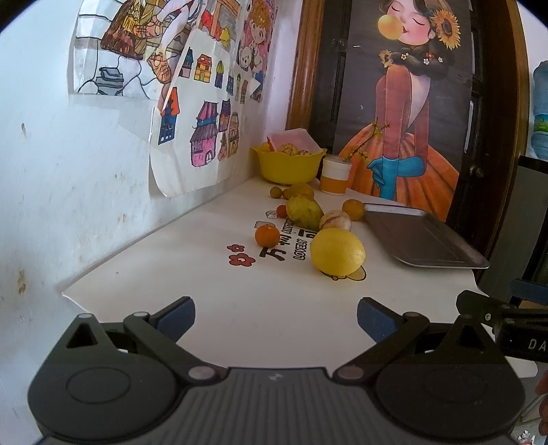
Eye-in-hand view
Please report the distance between the lens and the surface at column 384, row 365.
Options: 6.0 cm | 12.9 cm | 27.6 cm
6.0 cm

Which is closer: the surface at column 326, row 206, the surface at column 275, row 238?
Options: the surface at column 275, row 238 | the surface at column 326, row 206
the surface at column 275, row 238

Say how far the surface at column 314, row 133 is from the surface at column 326, row 206.
Options: 31.3 cm | 10.2 cm | 54.9 cm | 17.9 cm
54.9 cm

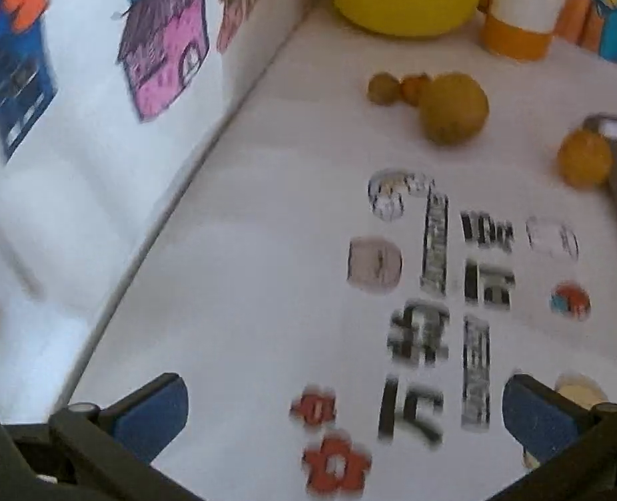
Please report the distance between the lens and the surface at column 259, row 245.
Options: 8.0 cm | 29.6 cm | 56.7 cm | 15.4 cm
29.6 cm

Which is closer: the surface at column 246, row 99, the surface at column 448, row 18?
Options: the surface at column 246, row 99 | the surface at column 448, row 18
the surface at column 246, row 99

Say how far the surface at column 447, row 82 is from the surface at column 259, row 245.
Options: 19.4 cm | 9.7 cm | 4.8 cm
19.4 cm

